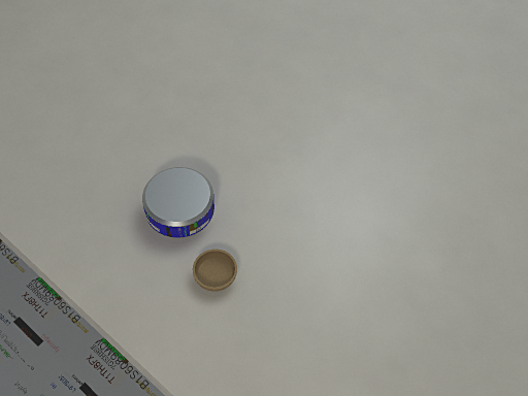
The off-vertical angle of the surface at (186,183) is 90 degrees.
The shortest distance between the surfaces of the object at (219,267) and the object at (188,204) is 3 cm.
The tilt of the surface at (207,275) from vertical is 90 degrees.
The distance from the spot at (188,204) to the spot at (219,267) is 8 cm.
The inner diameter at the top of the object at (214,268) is 5 cm.
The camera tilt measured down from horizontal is 57 degrees.
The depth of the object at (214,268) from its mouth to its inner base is 1 cm.
